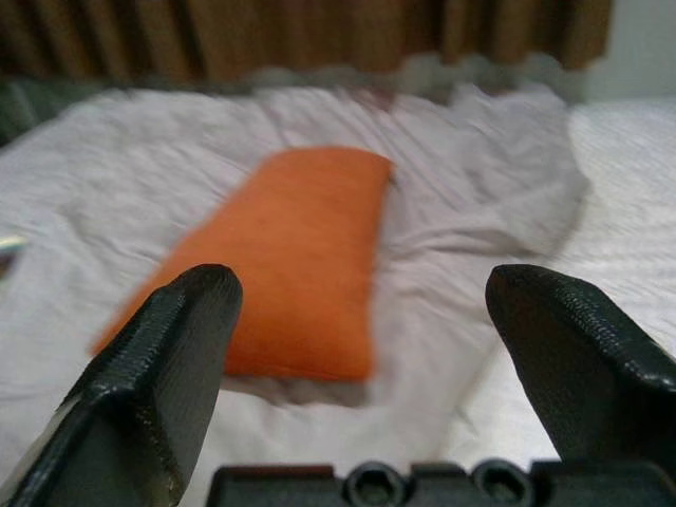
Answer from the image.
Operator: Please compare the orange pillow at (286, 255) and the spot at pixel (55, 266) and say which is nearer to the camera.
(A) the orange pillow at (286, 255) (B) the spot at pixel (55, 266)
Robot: A
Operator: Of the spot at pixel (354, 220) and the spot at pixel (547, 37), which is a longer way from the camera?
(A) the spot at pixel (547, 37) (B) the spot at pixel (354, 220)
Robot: A
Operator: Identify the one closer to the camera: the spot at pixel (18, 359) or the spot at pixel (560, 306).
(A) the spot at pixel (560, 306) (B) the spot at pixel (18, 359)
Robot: A
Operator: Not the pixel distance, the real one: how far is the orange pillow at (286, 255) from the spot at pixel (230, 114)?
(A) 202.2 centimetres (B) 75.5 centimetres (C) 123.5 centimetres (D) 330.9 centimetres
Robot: B
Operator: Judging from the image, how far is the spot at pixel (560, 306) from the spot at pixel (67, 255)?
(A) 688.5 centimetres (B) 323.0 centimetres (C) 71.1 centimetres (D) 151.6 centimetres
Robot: C
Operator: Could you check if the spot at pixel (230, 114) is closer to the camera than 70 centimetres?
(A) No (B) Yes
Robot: A
